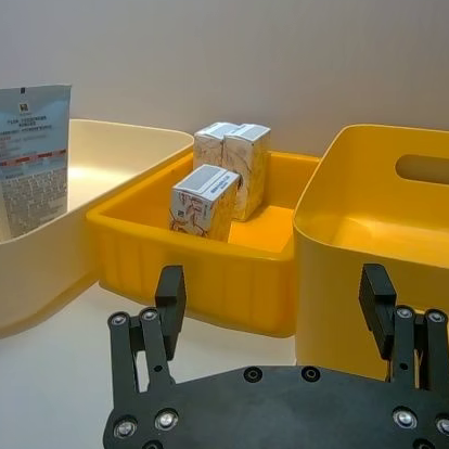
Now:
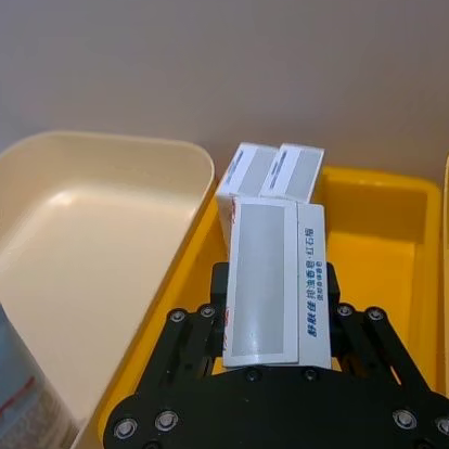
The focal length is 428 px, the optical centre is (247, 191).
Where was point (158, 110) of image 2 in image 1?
[164, 104]
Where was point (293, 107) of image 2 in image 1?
[254, 104]
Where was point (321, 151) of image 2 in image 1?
[268, 128]
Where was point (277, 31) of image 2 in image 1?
[250, 50]
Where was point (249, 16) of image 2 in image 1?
[236, 39]
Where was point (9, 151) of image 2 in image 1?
hidden
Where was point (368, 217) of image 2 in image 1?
[295, 189]
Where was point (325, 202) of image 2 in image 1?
[267, 176]
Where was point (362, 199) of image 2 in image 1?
[292, 172]
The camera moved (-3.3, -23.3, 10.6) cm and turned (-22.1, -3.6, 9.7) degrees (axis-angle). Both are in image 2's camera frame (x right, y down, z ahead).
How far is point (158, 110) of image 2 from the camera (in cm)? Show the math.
In image 1: (164, 104)
Lens distortion: small
Corrected for the turn = (164, 104) rotated by (22.1, 3.6, -9.7) degrees = (149, -73)
Parallax in y = -73 - 110 = -183 px
Pixels from centre = -73 - 191 = -264 px
Depth = (focal length × move down - pixels from centre × move ahead) / parallax = (428 × (-23.3) - (-264) × 10.6) / (-183) = (-9972.4 - (-2798.4)) / (-183) = -7174 / (-183) = 39.2 cm
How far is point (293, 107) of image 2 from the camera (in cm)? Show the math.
In image 1: (254, 104)
Lens distortion: small
Corrected for the turn = (254, 104) rotated by (22.1, 3.6, -9.7) degrees = (252, -95)
Parallax in y = -95 - 107 = -202 px
Pixels from centre = -95 - 191 = -286 px
Depth = (focal length × move down - pixels from centre × move ahead) / parallax = (428 × (-23.3) - (-286) × 10.6) / (-202) = (-9972.4 - (-3031.6)) / (-202) = -6940.8 / (-202) = 34.4 cm
